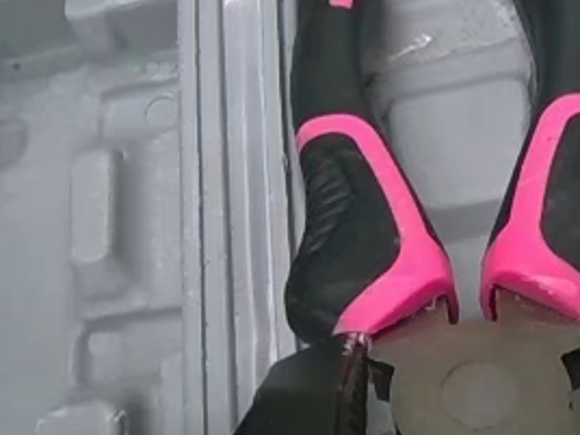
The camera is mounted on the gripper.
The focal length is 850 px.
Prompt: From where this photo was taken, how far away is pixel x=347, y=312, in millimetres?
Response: Roughly 106 mm.

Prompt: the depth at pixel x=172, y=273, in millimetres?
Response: Close to 165 mm.

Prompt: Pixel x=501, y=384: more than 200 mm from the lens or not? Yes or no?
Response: No

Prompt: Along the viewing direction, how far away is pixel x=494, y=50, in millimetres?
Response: Close to 171 mm.

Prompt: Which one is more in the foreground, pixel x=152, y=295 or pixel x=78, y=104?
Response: Looks like pixel x=152, y=295.

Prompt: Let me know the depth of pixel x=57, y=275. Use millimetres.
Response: 173 mm.

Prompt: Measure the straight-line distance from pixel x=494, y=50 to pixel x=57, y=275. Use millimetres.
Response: Roughly 98 mm in a straight line.

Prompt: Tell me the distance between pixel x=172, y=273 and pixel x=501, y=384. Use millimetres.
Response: It comes to 85 mm.

